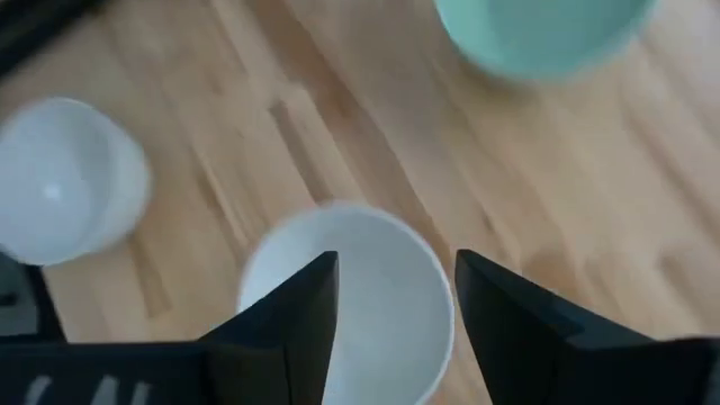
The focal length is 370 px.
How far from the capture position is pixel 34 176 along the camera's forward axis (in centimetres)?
36.0

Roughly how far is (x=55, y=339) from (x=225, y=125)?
0.312 meters

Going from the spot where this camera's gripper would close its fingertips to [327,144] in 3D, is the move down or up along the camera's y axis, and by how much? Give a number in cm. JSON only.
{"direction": "up", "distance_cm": 7.8}

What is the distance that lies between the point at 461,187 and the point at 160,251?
0.325m

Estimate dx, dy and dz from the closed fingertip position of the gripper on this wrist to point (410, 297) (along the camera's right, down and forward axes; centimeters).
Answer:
(2.8, 6.2, 20.5)

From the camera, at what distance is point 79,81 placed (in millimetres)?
450

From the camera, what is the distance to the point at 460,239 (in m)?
0.330

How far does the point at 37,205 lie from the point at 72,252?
82 millimetres

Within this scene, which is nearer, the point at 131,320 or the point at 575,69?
the point at 575,69

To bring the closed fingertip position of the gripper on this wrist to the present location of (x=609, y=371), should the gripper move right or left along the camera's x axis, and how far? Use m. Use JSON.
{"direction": "right", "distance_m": 0.022}

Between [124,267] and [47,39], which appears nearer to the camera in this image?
[124,267]

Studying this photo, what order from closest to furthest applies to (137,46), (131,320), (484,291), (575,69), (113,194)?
1. (484,291)
2. (575,69)
3. (113,194)
4. (131,320)
5. (137,46)

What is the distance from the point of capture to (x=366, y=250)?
1.021ft

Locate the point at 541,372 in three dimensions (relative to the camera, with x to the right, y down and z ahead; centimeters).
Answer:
(3.1, 3.0, 6.3)

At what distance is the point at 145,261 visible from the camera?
397 mm

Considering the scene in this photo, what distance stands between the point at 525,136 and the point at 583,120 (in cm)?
5.0

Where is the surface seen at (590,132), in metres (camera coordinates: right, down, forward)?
(0.197, -0.063, 0.318)

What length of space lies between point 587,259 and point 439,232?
4.94 inches

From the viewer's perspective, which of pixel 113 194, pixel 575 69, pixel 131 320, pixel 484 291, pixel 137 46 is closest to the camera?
pixel 484 291

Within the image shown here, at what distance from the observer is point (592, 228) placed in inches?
12.14

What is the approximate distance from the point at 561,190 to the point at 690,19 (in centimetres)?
18.2

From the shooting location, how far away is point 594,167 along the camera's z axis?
31.4cm

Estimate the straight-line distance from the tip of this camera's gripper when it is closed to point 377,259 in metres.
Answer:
0.211

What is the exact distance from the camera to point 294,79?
38.6 centimetres

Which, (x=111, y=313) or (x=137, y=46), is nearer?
(x=111, y=313)

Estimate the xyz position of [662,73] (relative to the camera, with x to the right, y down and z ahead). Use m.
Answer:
(0.256, -0.112, 0.311)

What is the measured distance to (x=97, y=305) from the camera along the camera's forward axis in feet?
1.324
